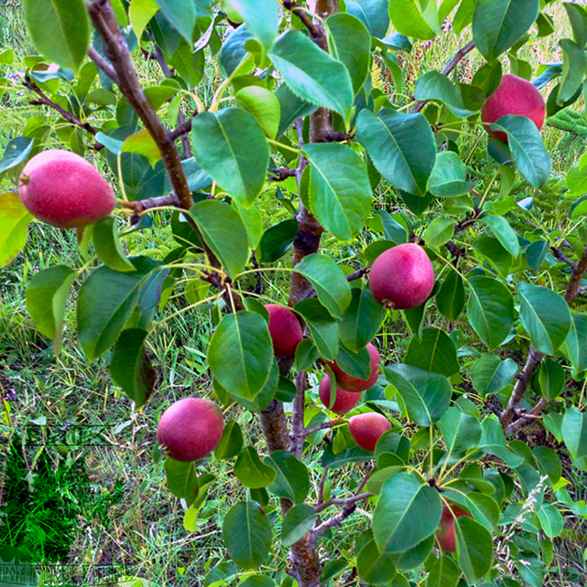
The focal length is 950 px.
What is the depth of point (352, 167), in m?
0.728
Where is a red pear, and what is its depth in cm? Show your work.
Location: (65, 190)
Edges: (21, 174), (113, 209)
Apparent size = sqrt((113 - 21)^2 + (209 - 174)^2) = 98 px
Physical size ≈ 7.0 cm
Distance from the camera = focal length * physical size / apparent size = 950 * 7.0 / 98 = 67.9 cm
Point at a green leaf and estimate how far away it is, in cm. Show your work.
Location: (108, 304)
Edges: (82, 348), (139, 256)
Apparent size = sqrt((139 - 82)^2 + (348 - 256)^2) = 108 px
Physical size ≈ 8.4 cm
Distance from the camera = focal length * physical size / apparent size = 950 * 8.4 / 108 = 73.9 cm
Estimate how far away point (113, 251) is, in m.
0.697
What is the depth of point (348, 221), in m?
0.729
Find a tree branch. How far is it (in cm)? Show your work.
Location: (58, 108)
Edges: (23, 81), (103, 145)
Apparent size = sqrt((103 - 23)^2 + (145 - 81)^2) = 102 px
Physical size ≈ 9.9 cm
Distance from the camera = focal length * physical size / apparent size = 950 * 9.9 / 102 = 92.2 cm
